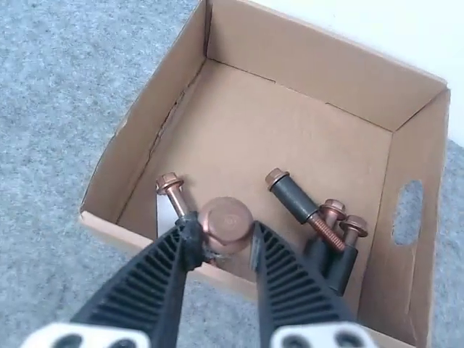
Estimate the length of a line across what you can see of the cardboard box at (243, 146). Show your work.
Physical size ≈ 20.1 cm
Endpoints: (134, 105), (437, 219)
Apparent size = sqrt((437 - 134)^2 + (219 - 105)^2) = 324 px
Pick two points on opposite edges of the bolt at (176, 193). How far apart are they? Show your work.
Physical size ≈ 3.0 cm
Endpoints: (160, 175), (187, 206)
Apparent size = sqrt((187 - 160)^2 + (206 - 175)^2) = 41 px
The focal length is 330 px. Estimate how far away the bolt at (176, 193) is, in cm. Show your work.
Depth = focal length * physical size / apparent size = 330 * 3.0 / 41 = 24.1 cm
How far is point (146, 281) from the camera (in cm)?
9.5
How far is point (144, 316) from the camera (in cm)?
8.3
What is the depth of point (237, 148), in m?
0.27
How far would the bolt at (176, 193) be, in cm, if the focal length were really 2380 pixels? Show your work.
Depth = focal length * physical size / apparent size = 2380 * 3.0 / 41 = 174.1 cm
